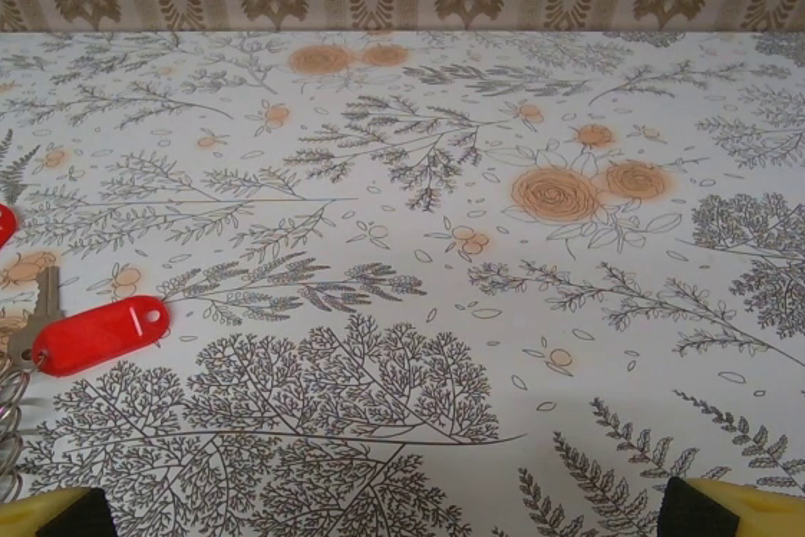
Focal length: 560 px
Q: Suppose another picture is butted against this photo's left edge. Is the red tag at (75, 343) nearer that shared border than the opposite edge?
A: Yes.
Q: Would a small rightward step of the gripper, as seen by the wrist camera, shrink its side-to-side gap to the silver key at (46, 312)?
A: No.
